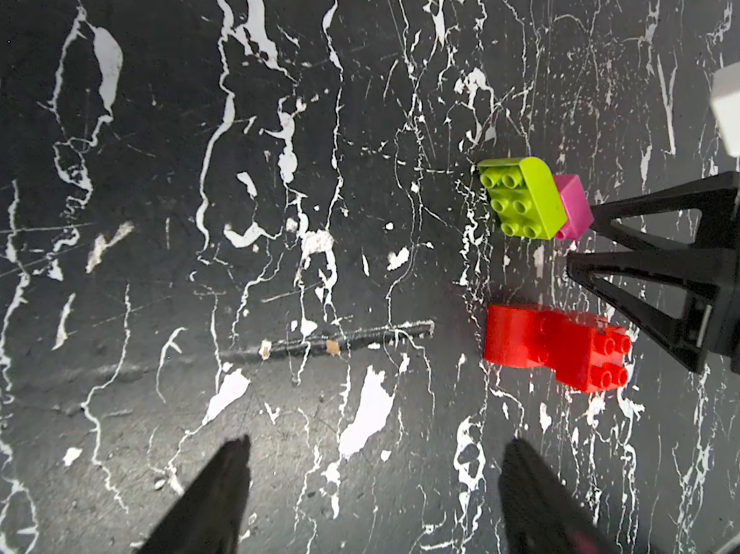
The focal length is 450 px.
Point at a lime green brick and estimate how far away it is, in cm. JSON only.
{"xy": [524, 199], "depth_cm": 24.6}
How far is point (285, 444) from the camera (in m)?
0.205
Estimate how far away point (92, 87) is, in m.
0.159
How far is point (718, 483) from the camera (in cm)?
46.4
